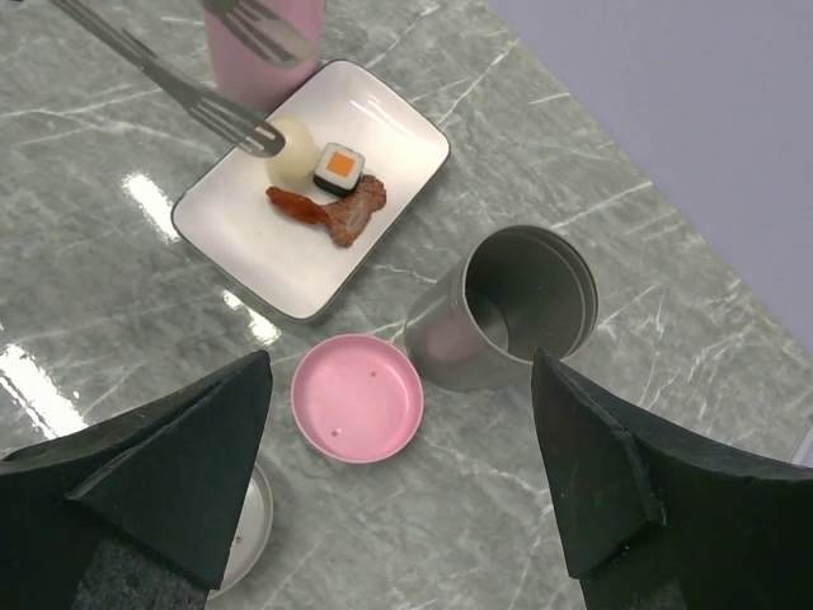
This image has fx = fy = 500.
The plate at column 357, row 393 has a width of 112 mm.
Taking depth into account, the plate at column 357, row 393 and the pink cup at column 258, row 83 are 302 mm apart.
